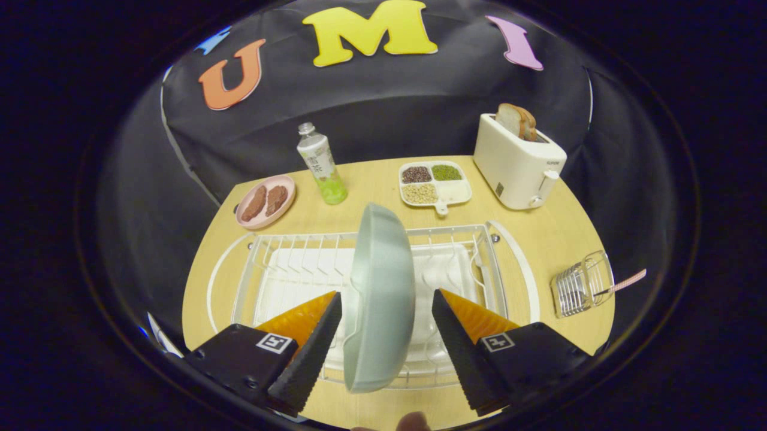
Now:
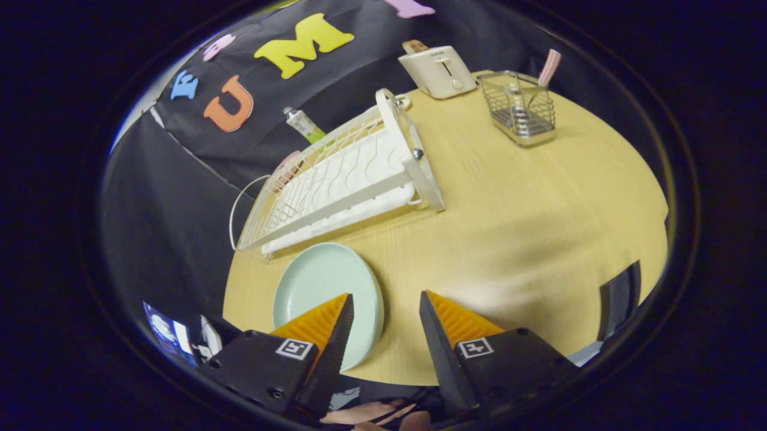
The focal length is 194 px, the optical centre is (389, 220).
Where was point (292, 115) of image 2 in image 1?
[313, 143]
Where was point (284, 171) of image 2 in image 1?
[280, 234]
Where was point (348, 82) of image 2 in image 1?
[391, 108]
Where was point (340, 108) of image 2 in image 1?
[362, 136]
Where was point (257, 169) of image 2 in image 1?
[229, 167]
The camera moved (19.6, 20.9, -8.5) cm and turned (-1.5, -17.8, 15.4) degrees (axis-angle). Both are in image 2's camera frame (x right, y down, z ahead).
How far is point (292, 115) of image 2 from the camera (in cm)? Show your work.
Same point in image 1: (313, 143)
Lens distortion: too large to triangulate
Estimated depth: about 42.7 cm
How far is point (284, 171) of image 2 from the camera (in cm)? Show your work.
Same point in image 1: (280, 234)
Lens distortion: too large to triangulate
Estimated depth: about 44.6 cm
